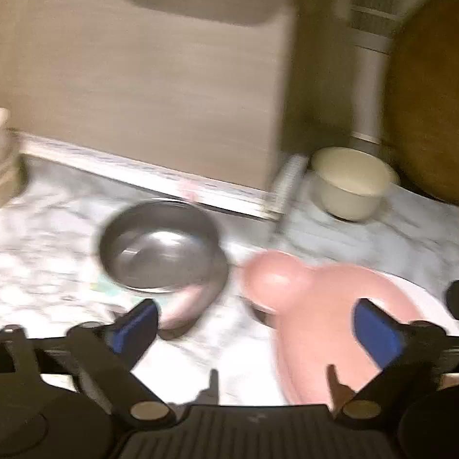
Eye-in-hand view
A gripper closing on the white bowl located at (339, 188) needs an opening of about 4.4 in.
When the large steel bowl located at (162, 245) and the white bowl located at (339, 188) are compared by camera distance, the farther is the white bowl.
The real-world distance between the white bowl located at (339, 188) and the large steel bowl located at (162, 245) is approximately 8.9 in.
